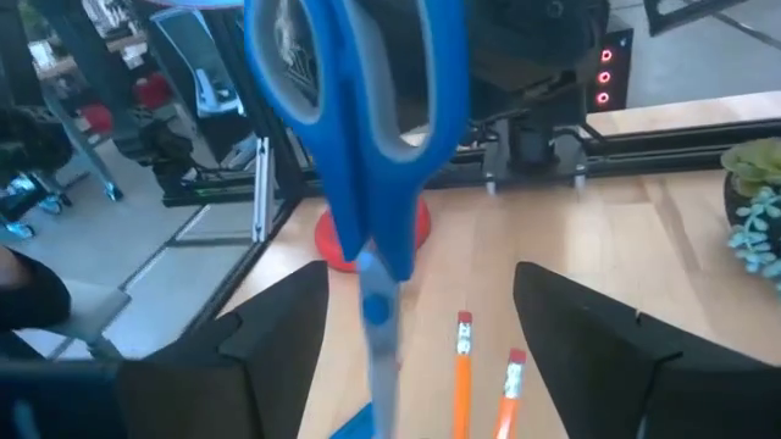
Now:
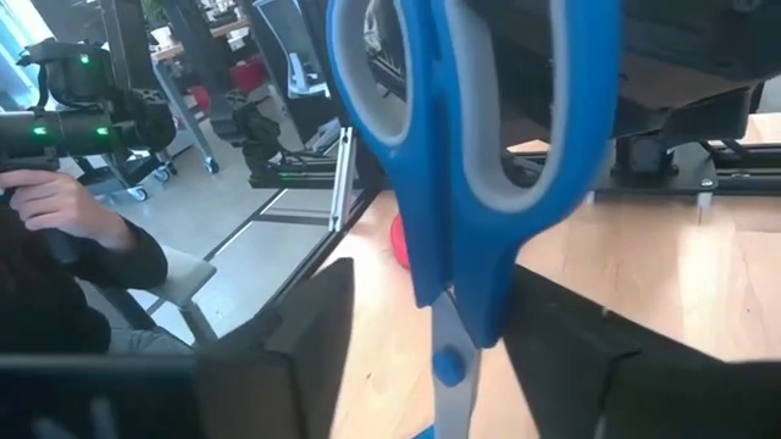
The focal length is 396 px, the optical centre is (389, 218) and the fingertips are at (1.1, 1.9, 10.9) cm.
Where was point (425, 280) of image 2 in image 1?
[349, 237]
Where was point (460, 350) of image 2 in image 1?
[384, 294]
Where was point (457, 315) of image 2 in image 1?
[378, 261]
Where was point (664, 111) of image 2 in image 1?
[519, 95]
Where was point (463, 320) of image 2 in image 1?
[383, 262]
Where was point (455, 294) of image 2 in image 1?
[375, 243]
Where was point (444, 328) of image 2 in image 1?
[370, 280]
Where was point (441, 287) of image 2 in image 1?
[362, 240]
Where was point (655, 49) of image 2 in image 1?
[498, 42]
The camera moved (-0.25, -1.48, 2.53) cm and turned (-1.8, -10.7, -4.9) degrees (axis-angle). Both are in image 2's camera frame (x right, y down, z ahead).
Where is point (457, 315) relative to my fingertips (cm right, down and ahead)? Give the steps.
In image 1: (378, 261)
Lens distortion: small
Corrected for the turn = (378, 261) rotated by (1.8, 10.7, 4.9) degrees = (449, 251)
Disparity in y = 251 - 315 = -64 px
Pixels from centre = 251 - 218 = 33 px
Depth = (focal length * move down - pixels from centre * move ahead) / disparity = (396 * (-1.48) - 33 * 2.53) / (-64) = (-586.08 - 83.49) / (-64) = -669.57 / (-64) = 10.5 cm
Right of the camera = (x - centre x) * depth / focal length = (457 - 389) * 10.5 / 396 = 1.8 cm
Down from the camera = (y - centre y) * depth / focal length = (315 - 218) * 10.5 / 396 = 2.6 cm
From the fingertips = (right, down, depth) - fingertips = (1.8, 2.6, 10.5) - (1.1, 1.9, 10.9) = (0.7, 0.7, -0.4) cm
Between the fingers? yes
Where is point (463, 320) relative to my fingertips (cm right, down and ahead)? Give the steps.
In image 1: (383, 262)
Lens distortion: small
Corrected for the turn = (383, 262) rotated by (1.8, 10.7, 4.9) degrees = (454, 252)
Disparity in y = 252 - 320 = -68 px
Pixels from centre = 252 - 218 = 34 px
Depth = (focal length * move down - pixels from centre * move ahead) / disparity = (396 * (-1.48) - 34 * 2.53) / (-68) = (-586.08 - 86.02) / (-68) = -672.1 / (-68) = 9.9 cm
Right of the camera = (x - centre x) * depth / focal length = (463 - 389) * 9.9 / 396 = 1.9 cm
Down from the camera = (y - centre y) * depth / focal length = (320 - 218) * 9.9 / 396 = 2.6 cm
From the fingertips = (right, down, depth) - fingertips = (1.9, 2.6, 9.9) - (1.1, 1.9, 10.9) = (0.8, 0.7, -1.0) cm
Between the fingers? yes
